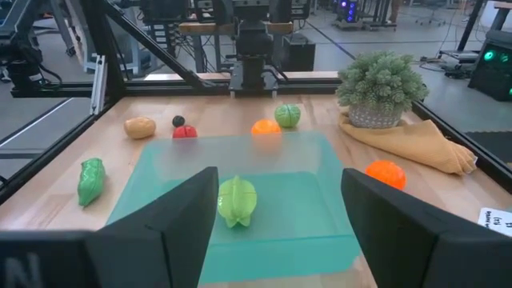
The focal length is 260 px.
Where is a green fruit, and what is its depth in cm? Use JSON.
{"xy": [286, 114], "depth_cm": 50.8}
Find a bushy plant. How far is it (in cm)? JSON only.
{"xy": [382, 85], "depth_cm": 41.8}
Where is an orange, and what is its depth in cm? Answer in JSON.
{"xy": [382, 169], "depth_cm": 35.9}
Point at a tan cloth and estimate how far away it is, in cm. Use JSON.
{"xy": [414, 141], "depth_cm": 43.3}
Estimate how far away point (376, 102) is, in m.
0.43
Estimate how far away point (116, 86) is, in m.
0.66
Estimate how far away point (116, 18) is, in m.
0.59
